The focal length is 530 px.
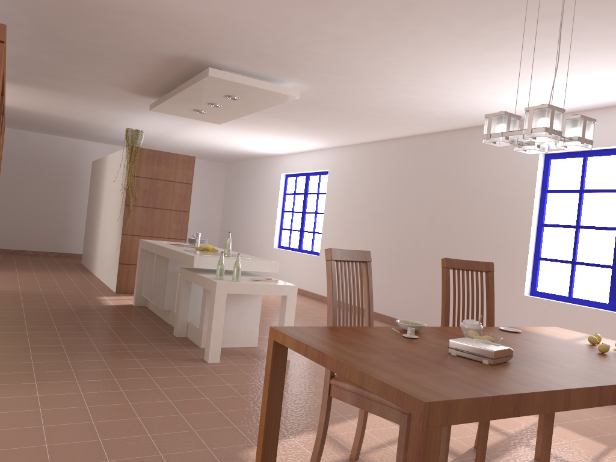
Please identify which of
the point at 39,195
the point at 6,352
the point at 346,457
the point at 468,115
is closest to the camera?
the point at 346,457

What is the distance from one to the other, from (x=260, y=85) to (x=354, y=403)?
3314 millimetres

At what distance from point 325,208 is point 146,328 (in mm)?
4200

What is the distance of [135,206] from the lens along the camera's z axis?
286 inches

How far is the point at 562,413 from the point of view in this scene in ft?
12.7

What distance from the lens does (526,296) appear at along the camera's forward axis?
530 cm

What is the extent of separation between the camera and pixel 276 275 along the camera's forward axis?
33.0 ft

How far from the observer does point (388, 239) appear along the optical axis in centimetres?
724

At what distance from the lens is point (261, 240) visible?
10.8 meters

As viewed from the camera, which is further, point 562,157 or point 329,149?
point 329,149

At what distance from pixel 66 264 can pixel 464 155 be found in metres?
7.44

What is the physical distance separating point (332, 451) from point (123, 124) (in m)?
7.22

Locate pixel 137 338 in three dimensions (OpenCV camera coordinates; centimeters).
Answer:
(-153, 96, 478)

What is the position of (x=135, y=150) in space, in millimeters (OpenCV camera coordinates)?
(-2336, -1088, 7230)

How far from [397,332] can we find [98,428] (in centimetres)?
164

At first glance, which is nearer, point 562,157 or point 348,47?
point 348,47

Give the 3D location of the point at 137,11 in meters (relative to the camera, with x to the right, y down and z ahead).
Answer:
(-1.17, -1.51, 3.66)

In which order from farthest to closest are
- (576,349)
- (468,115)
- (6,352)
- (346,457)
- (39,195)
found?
(39,195)
(468,115)
(6,352)
(346,457)
(576,349)

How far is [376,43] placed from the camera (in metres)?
3.77

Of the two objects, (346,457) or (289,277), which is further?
(289,277)

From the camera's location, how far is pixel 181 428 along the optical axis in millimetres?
2872

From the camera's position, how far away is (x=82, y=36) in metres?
4.35

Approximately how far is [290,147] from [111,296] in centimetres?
390
